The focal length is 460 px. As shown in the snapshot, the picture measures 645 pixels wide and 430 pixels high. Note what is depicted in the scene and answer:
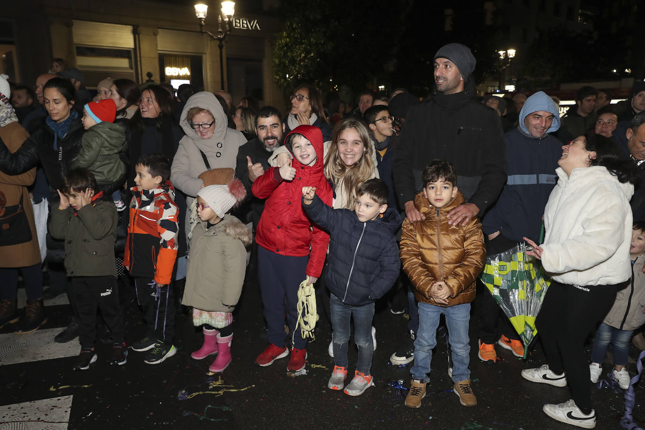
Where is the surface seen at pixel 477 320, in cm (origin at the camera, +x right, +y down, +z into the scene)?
(174, 119, 515)

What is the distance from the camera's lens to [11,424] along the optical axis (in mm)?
3439

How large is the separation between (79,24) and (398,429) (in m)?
18.3

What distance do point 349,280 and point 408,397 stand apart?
1.03 meters

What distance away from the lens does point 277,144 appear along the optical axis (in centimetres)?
453

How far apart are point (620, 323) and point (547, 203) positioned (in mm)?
1185

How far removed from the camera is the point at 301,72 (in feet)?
55.0

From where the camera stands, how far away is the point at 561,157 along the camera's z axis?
13.0ft

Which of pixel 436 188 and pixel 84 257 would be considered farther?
pixel 84 257

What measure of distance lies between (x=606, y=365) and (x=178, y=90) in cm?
660

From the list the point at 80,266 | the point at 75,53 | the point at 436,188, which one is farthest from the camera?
the point at 75,53

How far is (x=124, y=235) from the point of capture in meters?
4.85

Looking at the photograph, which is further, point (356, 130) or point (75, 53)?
point (75, 53)

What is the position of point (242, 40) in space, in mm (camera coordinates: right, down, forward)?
(-3647, -7968, 20922)

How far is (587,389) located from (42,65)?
1835 cm

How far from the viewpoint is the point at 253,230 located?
5.71 meters

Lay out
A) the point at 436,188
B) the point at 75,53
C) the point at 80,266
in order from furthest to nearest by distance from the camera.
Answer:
the point at 75,53 > the point at 80,266 > the point at 436,188

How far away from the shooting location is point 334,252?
12.1 ft

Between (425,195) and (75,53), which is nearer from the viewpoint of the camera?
(425,195)

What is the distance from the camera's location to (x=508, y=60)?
2623 centimetres

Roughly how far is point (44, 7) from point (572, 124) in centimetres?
1655

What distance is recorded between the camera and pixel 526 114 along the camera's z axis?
4.11 m

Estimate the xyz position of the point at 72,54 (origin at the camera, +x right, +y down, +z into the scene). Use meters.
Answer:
(-8.91, -5.72, 16.33)
